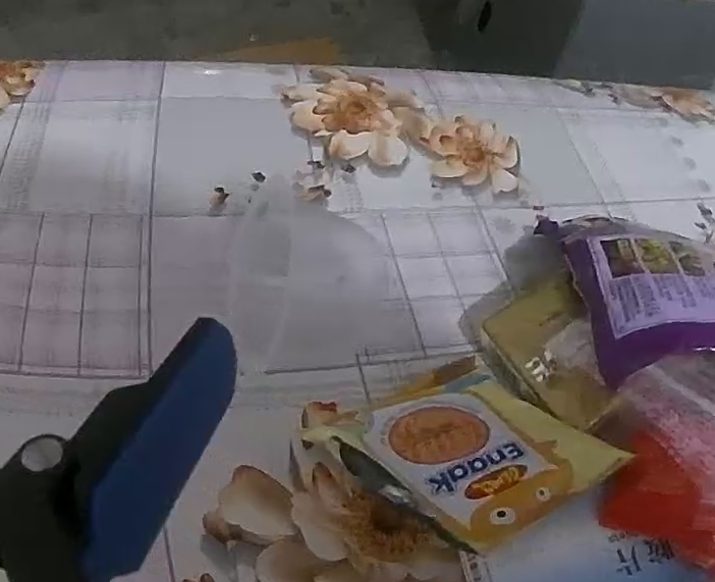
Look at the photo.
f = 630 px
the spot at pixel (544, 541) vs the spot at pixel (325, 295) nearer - The spot at pixel (544, 541)
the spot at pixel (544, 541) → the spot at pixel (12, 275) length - 277 millimeters
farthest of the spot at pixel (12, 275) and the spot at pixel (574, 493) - The spot at pixel (12, 275)
